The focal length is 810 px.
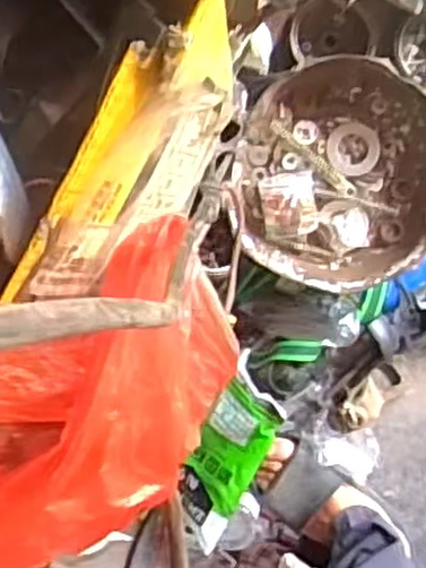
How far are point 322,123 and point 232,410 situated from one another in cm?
37.0

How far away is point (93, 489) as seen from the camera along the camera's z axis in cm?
33.2

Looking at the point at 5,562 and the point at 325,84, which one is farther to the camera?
the point at 325,84

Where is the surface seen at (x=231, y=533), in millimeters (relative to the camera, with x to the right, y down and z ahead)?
(24, 319, 1071)

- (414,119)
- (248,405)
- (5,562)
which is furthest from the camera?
(248,405)

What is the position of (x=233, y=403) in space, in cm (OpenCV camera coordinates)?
(2.6, 14.7, 102.1)

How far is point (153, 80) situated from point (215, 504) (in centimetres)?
83.9

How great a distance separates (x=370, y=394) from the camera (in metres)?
1.063

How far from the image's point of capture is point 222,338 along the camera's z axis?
0.373 m

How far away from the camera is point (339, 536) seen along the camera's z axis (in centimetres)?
104.6

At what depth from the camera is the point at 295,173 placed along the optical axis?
95.4 cm

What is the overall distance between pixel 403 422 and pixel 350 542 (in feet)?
0.574

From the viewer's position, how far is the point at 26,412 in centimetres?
31.0

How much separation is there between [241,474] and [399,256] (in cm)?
33.8

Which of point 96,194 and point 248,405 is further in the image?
point 248,405

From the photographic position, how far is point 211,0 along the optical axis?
0.912 ft

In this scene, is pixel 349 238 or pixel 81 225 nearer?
pixel 81 225

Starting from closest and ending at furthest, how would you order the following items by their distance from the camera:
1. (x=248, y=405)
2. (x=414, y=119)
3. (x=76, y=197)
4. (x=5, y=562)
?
(x=76, y=197), (x=5, y=562), (x=414, y=119), (x=248, y=405)

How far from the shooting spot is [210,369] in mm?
375

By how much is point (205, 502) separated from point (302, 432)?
15.3 cm

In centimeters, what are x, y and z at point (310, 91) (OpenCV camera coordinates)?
(11.4, -22.6, 93.2)

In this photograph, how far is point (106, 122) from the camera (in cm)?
29.4

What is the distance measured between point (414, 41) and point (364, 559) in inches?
25.05
